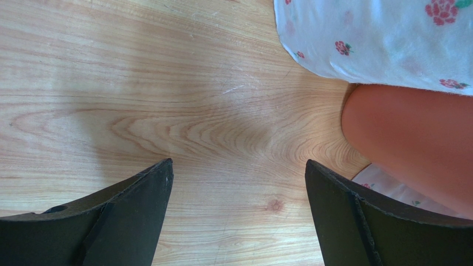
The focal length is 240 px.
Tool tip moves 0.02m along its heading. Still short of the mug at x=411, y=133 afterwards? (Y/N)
N.
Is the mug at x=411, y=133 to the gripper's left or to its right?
Right.
